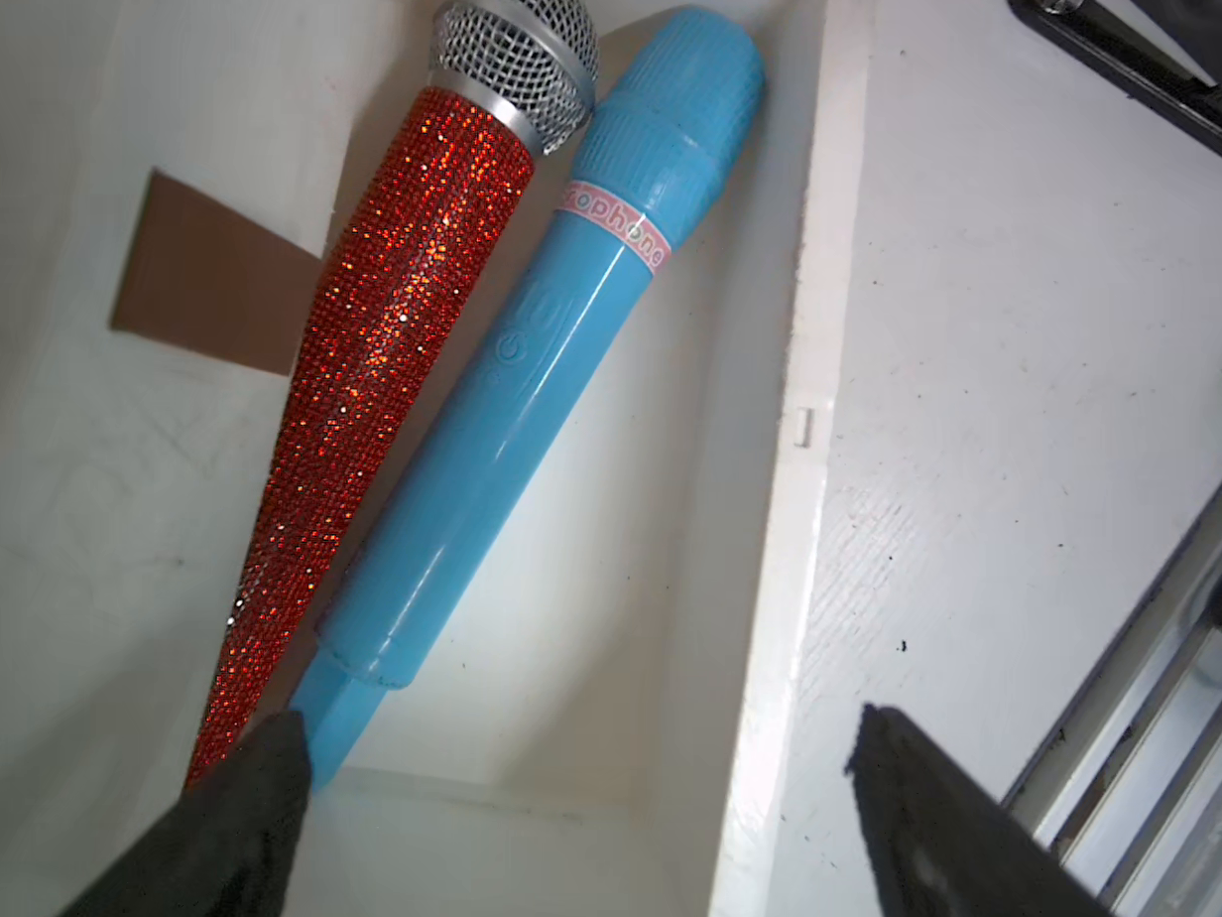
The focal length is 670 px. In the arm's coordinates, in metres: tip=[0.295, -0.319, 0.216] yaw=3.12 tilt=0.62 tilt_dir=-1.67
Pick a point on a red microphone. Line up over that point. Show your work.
Red microphone: at (397, 318)
Going straight down, the gripper lands at: (562, 564)
Offset right in the image ~ -0.048 m
Offset up in the image ~ 0.076 m
Image right, in the arm's axes = (cos(yaw), sin(yaw)) = (cos(3.12), sin(3.12)) = (-1.000, 0.022)
Image up, in the arm's axes = (-sin(yaw), cos(yaw)) = (-0.022, -1.000)
Move = offset right * image right + offset up * image up = -0.048 * (-1.000, 0.022) + 0.076 * (-0.022, -1.000) = (0.046, -0.077) m
Target = tip + move = (0.295, -0.319) + (0.046, -0.077) = (0.341, -0.396) m
Distance to move = sqrt(0.046**2 + (-0.077)**2) = 0.090 m
Lined up before the move (within 0.02 m)? 0.090 >= 0.02, so no
